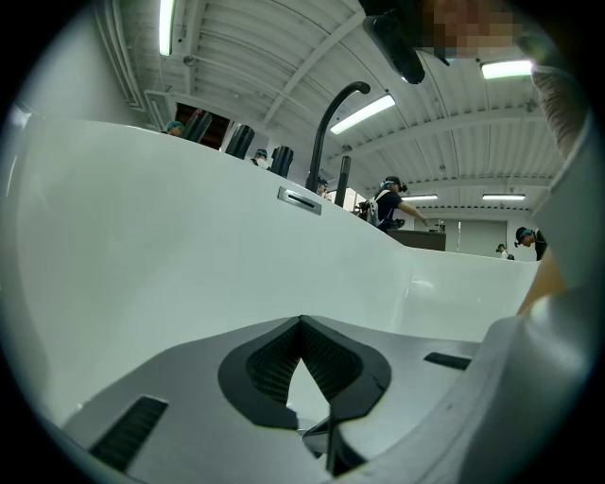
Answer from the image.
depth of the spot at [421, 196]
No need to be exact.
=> 323 centimeters
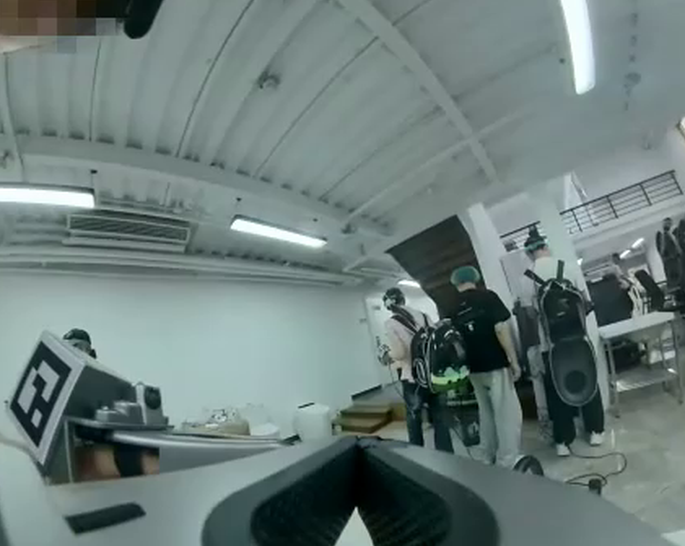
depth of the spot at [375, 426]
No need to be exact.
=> 290 centimeters
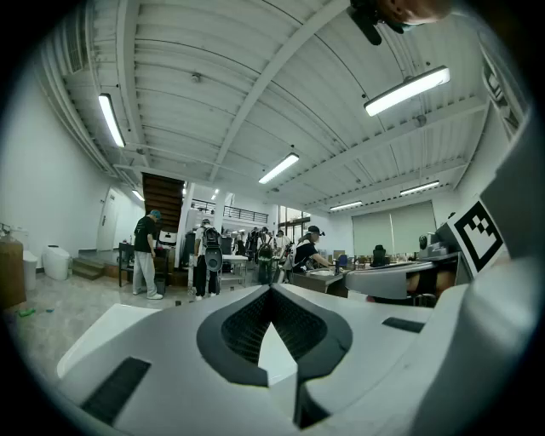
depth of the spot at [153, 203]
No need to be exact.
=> 319 centimeters
